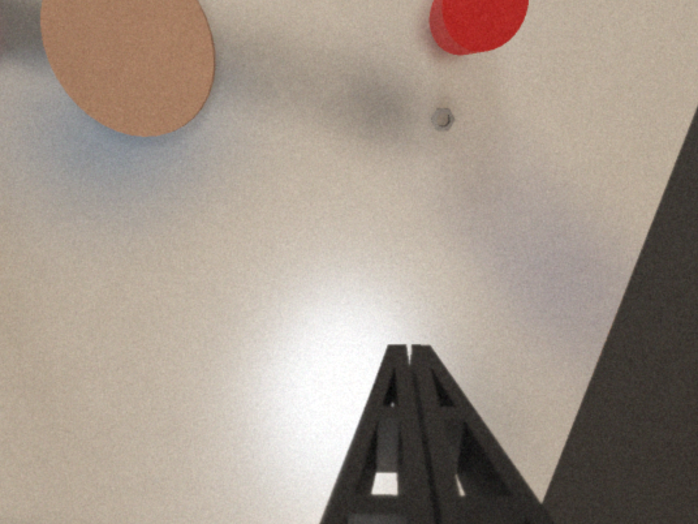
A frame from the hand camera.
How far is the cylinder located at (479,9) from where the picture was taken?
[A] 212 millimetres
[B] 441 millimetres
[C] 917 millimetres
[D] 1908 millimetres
[A] 212 millimetres

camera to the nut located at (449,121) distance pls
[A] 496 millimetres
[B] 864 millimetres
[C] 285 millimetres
[C] 285 millimetres

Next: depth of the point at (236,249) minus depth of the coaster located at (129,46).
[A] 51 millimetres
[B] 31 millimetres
[A] 51 millimetres

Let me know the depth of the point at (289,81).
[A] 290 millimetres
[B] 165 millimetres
[A] 290 millimetres

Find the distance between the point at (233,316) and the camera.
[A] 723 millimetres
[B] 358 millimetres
[B] 358 millimetres

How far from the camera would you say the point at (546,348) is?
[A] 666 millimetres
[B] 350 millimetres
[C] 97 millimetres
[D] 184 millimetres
[B] 350 millimetres

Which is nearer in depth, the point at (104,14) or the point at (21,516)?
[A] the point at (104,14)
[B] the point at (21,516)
[A] the point at (104,14)

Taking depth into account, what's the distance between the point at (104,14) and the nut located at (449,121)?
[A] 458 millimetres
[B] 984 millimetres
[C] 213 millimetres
[C] 213 millimetres

